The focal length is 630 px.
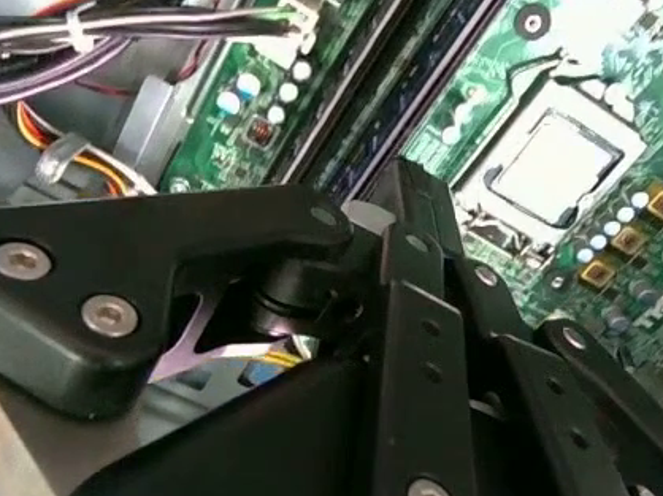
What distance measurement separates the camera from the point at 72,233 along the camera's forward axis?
0.277ft

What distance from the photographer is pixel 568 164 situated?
22.1cm

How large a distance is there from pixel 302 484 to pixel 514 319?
2.55 inches

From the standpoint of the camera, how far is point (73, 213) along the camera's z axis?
8.8 cm

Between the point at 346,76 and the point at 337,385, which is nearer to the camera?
the point at 337,385

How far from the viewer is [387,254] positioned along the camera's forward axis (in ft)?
0.376

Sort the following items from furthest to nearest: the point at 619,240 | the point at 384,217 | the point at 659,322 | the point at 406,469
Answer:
1. the point at 659,322
2. the point at 619,240
3. the point at 384,217
4. the point at 406,469

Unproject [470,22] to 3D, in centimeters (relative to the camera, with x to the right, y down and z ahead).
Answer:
(4.2, -6.9, 18.8)

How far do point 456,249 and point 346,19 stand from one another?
0.101m

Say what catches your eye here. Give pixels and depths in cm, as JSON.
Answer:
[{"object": "ram", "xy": [414, 94], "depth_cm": 20.7}]

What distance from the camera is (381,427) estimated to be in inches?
2.79

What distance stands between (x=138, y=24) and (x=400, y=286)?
0.332 feet

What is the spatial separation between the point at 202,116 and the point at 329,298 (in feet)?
0.441

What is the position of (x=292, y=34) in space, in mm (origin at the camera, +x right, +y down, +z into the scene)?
(-11, -63, 184)

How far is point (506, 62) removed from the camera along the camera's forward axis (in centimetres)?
20.8

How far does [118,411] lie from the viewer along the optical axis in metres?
0.077

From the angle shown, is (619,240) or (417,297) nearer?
(417,297)

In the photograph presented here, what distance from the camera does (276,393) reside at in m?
0.080
